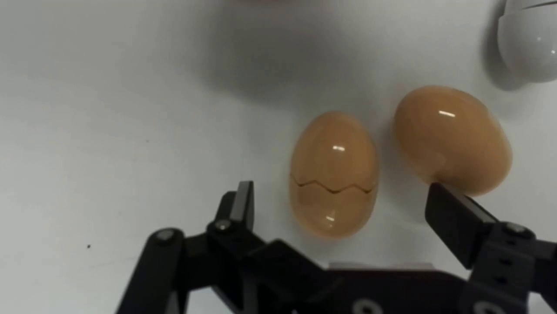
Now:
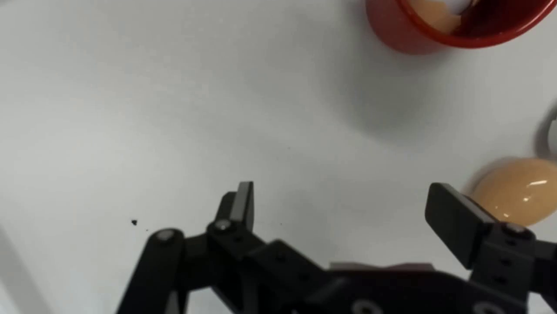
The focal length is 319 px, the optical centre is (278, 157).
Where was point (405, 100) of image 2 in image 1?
[292, 36]
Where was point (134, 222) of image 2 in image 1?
out of view
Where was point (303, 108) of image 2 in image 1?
[150, 80]
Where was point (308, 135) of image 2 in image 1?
[169, 117]
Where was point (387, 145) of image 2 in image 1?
[284, 108]
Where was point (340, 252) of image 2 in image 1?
hidden
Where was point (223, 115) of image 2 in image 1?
[38, 115]
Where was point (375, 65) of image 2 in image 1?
out of view
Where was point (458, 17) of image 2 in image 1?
out of view
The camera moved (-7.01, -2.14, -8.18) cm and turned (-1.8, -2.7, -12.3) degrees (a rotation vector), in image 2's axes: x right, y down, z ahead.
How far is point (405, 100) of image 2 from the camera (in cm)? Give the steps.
Match in image 1: (292, 36)
Lens distortion: small
Without the rotation = (292, 36) rotated by (1.8, 2.7, 12.3) degrees = (334, 31)
Disparity in x = 334 - 405 = -71 px
Pixels from centre = 334 - 278 = 56 px
Depth = (focal length * move right - pixels from centre * move ahead) / disparity = (319 * (-7.01) - 56 * (-8.18)) / (-71) = (-2236.19 - (-458.08)) / (-71) = -1778.11 / (-71) = 25.0 cm
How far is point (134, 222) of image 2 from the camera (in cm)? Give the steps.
Match in image 1: out of view, so can't triangulate
Depth ~ 29.3 cm
